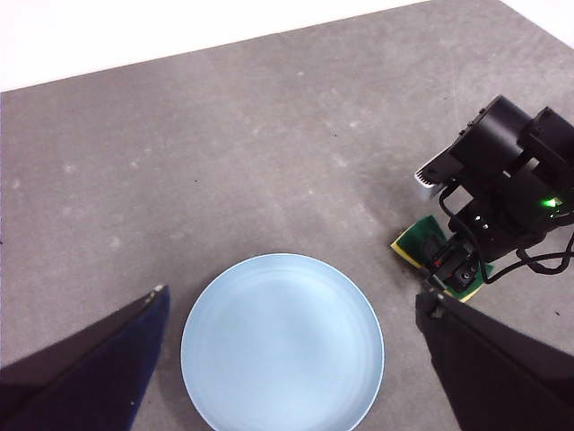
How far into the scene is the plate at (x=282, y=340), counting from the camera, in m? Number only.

0.429

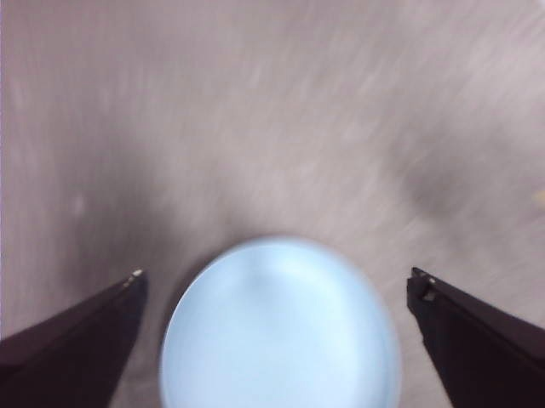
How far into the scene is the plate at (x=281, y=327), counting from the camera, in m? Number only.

0.350

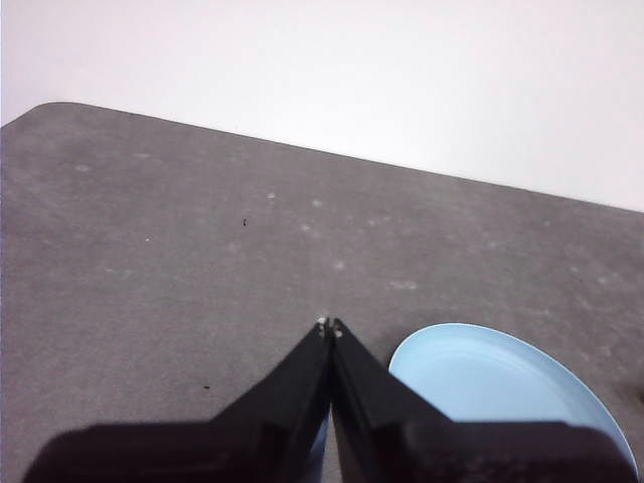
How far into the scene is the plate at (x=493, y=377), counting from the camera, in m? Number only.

0.428

